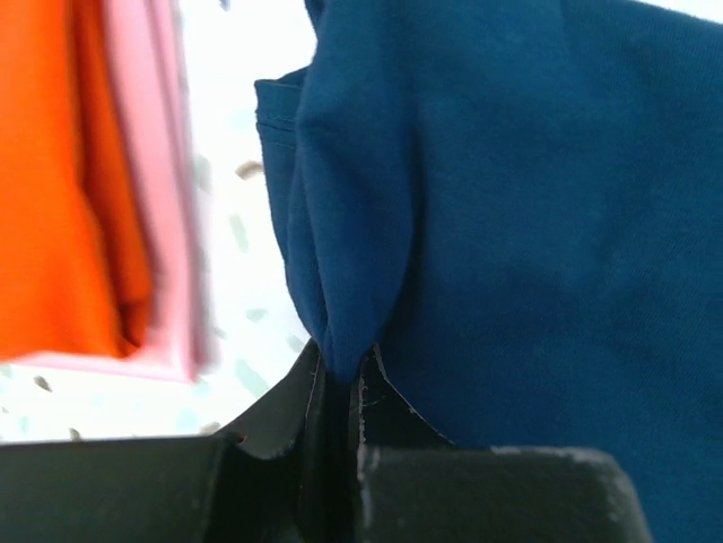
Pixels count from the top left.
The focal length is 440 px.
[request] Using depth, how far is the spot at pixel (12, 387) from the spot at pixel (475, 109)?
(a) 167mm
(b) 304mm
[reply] (b) 304mm
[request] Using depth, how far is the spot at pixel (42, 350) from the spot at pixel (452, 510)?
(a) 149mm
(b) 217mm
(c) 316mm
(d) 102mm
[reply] (b) 217mm
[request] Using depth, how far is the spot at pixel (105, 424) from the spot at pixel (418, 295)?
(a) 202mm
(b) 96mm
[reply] (a) 202mm
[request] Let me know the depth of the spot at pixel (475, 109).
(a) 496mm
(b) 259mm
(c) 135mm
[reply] (c) 135mm
